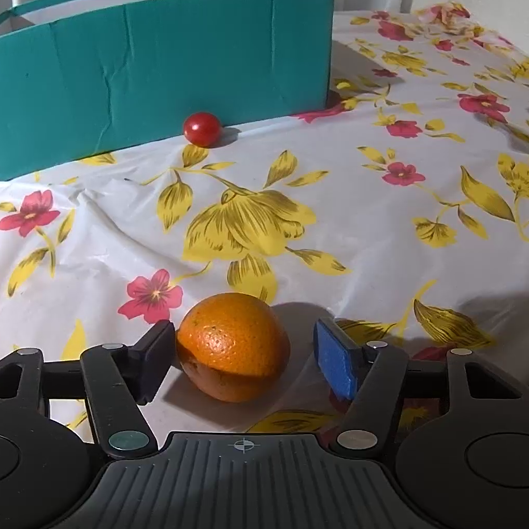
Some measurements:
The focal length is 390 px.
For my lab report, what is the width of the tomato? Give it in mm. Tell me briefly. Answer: It measures about 28 millimeters.
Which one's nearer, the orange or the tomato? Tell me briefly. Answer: The closer one is the orange.
